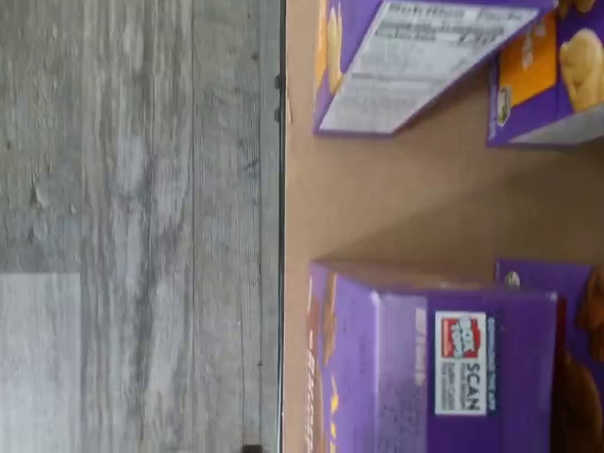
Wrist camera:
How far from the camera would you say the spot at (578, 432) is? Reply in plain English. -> The range from the camera to the spot at (578, 432) is 0.246 metres.
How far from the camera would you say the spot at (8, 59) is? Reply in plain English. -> The range from the camera to the spot at (8, 59) is 0.391 metres.
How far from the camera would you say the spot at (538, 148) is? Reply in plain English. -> The range from the camera to the spot at (538, 148) is 0.346 metres.
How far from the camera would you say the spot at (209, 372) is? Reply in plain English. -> The range from the camera to the spot at (209, 372) is 0.402 metres.
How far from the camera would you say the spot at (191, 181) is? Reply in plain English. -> The range from the camera to the spot at (191, 181) is 0.402 metres.
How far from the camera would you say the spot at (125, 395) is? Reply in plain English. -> The range from the camera to the spot at (125, 395) is 0.397 metres.
